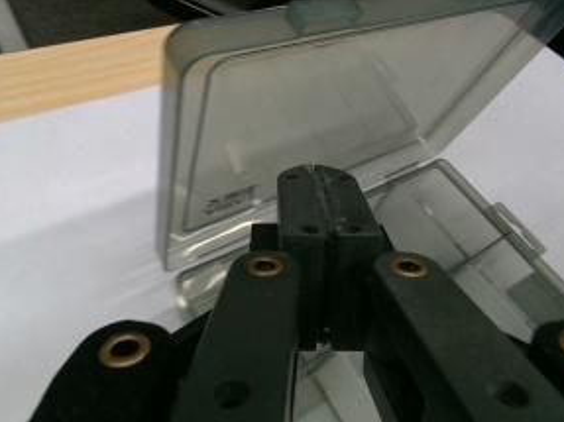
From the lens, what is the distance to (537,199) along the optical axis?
0.34 metres

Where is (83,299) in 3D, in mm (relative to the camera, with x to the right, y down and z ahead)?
(-105, 47, 226)

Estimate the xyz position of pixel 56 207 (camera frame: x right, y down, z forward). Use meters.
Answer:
(-0.134, -0.002, 0.253)

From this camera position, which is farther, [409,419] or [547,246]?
[547,246]

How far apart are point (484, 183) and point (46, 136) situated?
326 mm

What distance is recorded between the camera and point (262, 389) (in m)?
0.05

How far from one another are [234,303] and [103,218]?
0.21m

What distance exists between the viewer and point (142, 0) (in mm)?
1477

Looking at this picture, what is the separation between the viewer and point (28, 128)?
28.1 centimetres

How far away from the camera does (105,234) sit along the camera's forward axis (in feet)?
0.82

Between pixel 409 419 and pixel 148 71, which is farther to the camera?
pixel 148 71

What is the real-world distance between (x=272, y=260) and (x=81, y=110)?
0.903 feet

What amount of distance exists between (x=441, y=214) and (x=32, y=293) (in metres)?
0.23

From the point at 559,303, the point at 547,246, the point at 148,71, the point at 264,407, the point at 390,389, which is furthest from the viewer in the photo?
the point at 148,71

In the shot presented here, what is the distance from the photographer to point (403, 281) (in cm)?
7.0

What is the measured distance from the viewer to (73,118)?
0.29 metres

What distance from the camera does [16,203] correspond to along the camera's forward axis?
24.9 cm

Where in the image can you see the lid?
(301, 105)
